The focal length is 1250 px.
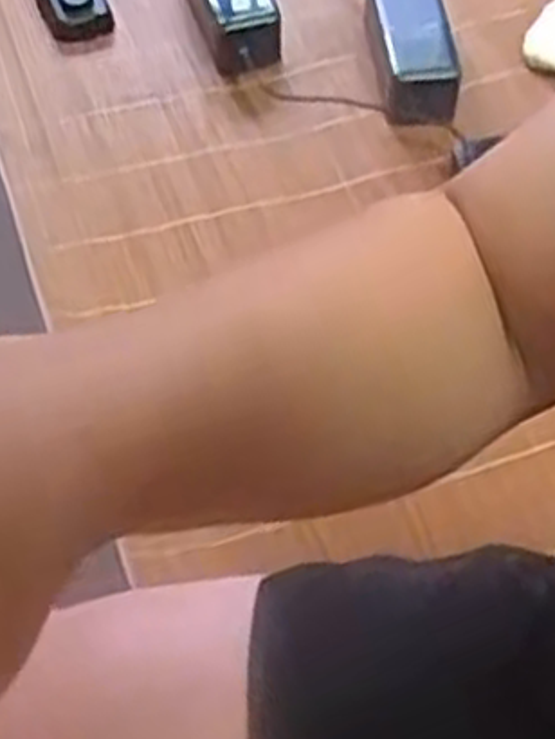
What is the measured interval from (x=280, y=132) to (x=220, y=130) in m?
0.045

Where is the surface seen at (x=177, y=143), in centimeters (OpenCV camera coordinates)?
(-7.4, -16.8, 91.7)

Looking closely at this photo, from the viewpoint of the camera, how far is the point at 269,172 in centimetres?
92.6

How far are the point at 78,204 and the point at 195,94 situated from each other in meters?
0.136

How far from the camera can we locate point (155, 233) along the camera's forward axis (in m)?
0.873

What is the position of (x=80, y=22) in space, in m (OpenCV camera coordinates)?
(-0.157, -0.275, 0.970)

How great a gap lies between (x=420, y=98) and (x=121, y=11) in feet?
0.835

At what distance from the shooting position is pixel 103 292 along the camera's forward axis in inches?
33.13

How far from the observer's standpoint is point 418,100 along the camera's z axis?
2.968 feet

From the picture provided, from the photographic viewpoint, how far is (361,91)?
956 mm

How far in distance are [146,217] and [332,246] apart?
51.8cm

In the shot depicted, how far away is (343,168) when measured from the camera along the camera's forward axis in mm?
939

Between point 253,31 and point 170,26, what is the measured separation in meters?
0.075

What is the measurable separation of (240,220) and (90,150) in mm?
134

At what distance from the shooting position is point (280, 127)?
3.062 ft

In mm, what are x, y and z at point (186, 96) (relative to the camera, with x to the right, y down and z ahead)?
(-69, -208, 939)

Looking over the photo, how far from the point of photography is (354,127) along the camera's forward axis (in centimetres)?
93.3

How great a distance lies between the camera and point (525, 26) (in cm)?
99.0
